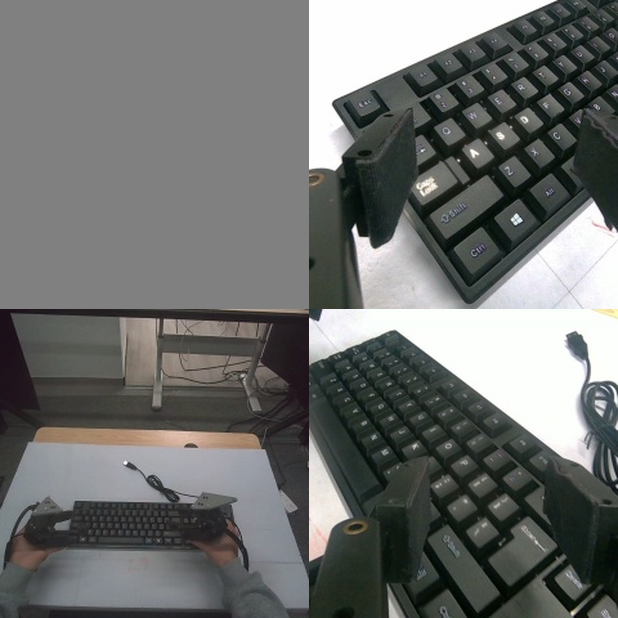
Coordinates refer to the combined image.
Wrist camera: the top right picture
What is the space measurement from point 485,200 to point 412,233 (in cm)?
4.2

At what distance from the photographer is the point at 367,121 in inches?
6.06

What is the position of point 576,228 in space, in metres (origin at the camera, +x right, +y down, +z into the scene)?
(0.063, 0.041, 0.152)

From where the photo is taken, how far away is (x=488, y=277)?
0.124 meters

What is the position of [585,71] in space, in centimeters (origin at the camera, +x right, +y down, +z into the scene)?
(8.4, -5.7, 18.8)

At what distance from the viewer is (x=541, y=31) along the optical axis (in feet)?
0.652

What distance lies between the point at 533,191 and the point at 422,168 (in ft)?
0.190

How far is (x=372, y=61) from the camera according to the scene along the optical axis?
194 millimetres

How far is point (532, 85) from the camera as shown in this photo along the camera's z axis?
0.173 meters

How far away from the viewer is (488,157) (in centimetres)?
14.7

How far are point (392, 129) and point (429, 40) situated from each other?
0.141m

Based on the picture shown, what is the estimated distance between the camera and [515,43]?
0.193 m

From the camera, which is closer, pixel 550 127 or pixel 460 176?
pixel 460 176

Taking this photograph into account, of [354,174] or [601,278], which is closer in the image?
[354,174]

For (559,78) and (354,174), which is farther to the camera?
(559,78)

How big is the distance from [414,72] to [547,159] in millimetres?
93

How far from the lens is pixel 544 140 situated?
0.160 m
